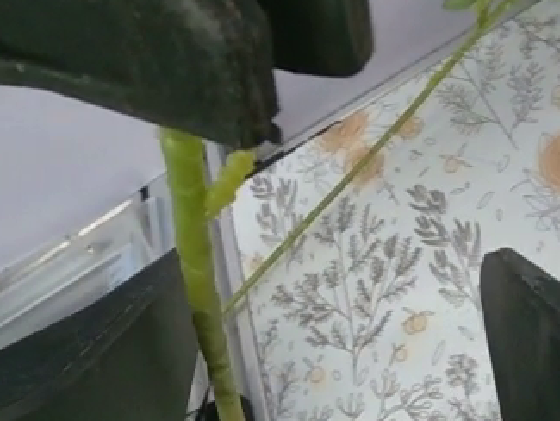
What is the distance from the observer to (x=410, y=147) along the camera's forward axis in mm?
473

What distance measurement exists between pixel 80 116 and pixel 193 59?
0.50 meters

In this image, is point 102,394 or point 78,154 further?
point 78,154

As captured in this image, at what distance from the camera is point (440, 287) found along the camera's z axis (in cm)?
41.9

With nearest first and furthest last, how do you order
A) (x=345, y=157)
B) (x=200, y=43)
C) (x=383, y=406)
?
(x=200, y=43)
(x=383, y=406)
(x=345, y=157)

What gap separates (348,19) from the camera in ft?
0.21

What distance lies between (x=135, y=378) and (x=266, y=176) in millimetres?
438

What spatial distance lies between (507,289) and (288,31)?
0.07 metres

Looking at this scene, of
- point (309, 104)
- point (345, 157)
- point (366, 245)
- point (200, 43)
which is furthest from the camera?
point (309, 104)

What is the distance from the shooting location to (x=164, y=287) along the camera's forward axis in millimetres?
121

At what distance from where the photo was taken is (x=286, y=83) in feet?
1.78

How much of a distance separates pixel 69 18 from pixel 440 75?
429mm

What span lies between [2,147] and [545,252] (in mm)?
383

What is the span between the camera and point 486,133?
0.44 meters

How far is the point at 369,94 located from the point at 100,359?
1.519 ft

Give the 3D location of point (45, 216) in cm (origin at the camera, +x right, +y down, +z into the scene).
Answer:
(-18.8, 0.4, 62.1)

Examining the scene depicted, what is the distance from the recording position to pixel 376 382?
1.371 ft

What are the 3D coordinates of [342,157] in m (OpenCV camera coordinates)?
(0.043, -0.036, 0.503)

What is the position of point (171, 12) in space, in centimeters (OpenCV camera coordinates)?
(-0.8, -1.6, 5.9)

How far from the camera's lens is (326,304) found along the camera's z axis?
0.46 meters

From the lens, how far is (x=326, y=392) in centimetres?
43.4

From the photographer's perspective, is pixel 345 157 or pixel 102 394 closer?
pixel 102 394

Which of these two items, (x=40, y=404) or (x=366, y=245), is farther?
(x=366, y=245)
